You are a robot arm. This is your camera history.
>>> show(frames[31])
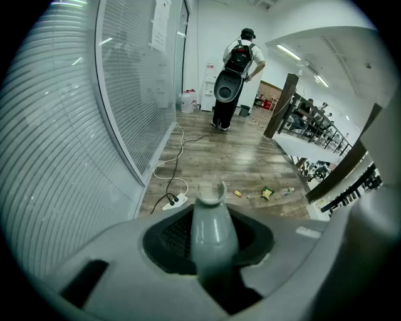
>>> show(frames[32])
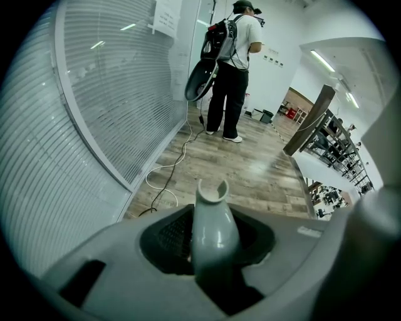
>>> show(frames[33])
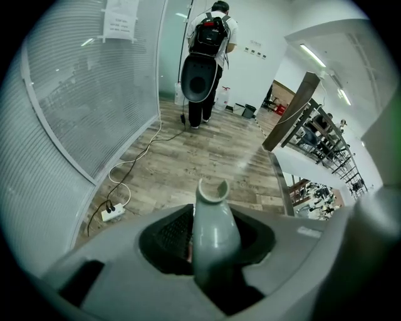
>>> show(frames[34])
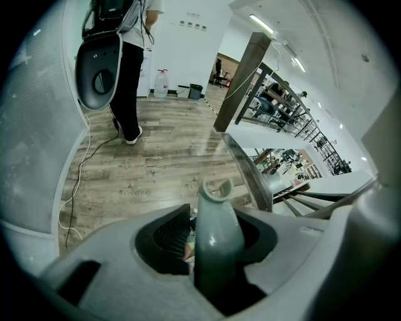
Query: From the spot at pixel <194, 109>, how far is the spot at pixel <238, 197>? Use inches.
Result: About 65.1 inches
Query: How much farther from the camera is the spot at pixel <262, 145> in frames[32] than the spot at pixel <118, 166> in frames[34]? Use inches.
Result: 30.3 inches
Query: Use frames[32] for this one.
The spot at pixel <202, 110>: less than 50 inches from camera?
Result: No
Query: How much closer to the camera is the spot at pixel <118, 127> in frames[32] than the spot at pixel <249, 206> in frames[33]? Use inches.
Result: 14.1 inches
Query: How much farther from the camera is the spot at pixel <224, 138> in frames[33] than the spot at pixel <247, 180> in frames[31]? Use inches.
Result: 17.6 inches
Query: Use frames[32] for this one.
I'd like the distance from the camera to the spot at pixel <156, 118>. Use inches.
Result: About 31.9 inches
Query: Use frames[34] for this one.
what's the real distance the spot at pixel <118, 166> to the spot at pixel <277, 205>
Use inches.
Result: About 148.6 inches
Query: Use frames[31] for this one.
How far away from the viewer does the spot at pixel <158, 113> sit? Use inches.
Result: About 38.8 inches
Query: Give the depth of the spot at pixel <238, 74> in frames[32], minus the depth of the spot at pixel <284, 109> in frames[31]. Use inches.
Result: -21.5 inches
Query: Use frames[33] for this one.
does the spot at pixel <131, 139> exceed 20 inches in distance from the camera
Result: Yes
